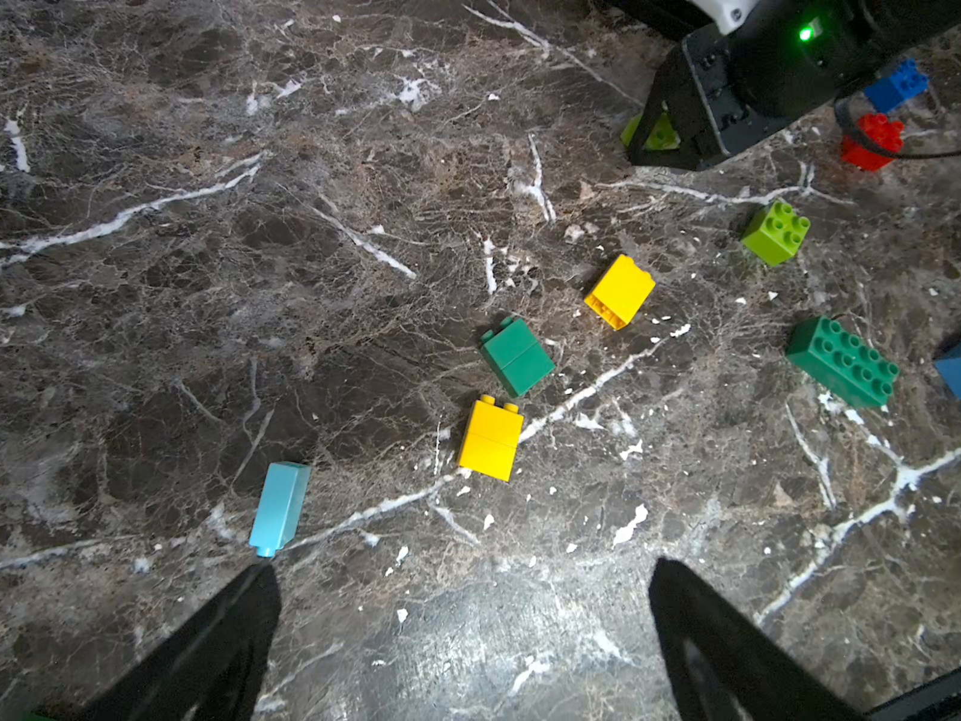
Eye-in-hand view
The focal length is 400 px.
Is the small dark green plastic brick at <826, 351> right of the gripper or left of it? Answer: right
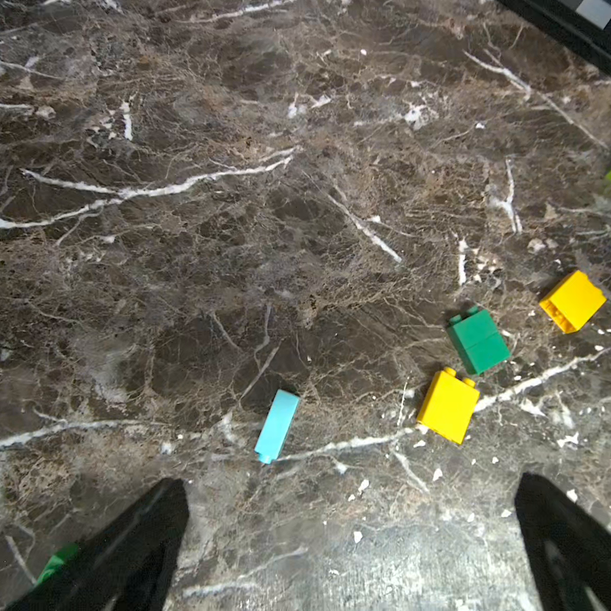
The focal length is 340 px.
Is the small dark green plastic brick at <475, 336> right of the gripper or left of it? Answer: right
